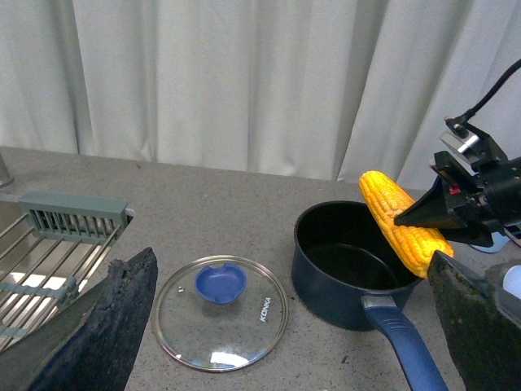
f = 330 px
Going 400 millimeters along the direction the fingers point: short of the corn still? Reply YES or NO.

NO

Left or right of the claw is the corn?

right

